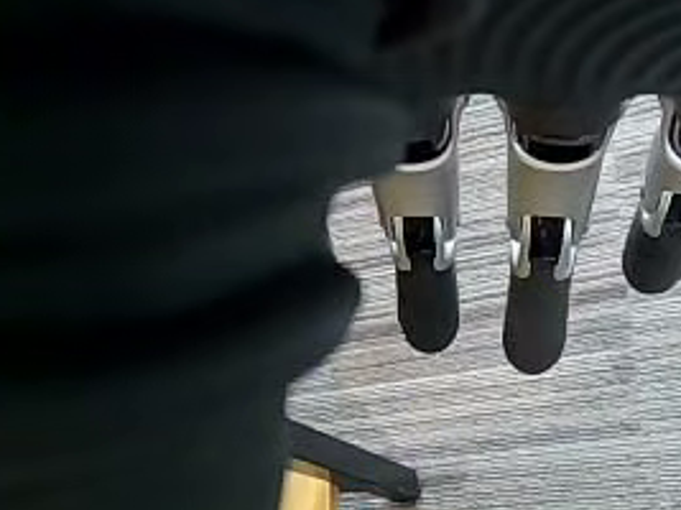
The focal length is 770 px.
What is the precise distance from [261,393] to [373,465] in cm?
50.6

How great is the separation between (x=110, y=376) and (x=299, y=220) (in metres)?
0.017

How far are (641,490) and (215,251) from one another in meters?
0.533

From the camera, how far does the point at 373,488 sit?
1.805ft

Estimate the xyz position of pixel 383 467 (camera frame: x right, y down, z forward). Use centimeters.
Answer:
(3.1, 15.5, 55.3)

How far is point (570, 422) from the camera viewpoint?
55.3cm

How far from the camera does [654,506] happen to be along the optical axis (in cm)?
50.0

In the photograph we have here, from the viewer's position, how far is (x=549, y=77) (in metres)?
0.078

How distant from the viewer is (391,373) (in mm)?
642

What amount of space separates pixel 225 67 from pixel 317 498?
50.9 centimetres

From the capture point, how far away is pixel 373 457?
54.7 cm

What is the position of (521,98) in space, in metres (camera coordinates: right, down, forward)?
(0.019, -0.017, 0.083)

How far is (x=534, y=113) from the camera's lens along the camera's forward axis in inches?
4.31

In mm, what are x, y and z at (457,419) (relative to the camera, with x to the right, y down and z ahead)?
(93, 130, 597)

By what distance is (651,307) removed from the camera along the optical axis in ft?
1.820

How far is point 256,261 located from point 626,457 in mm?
532

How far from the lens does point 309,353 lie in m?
0.062
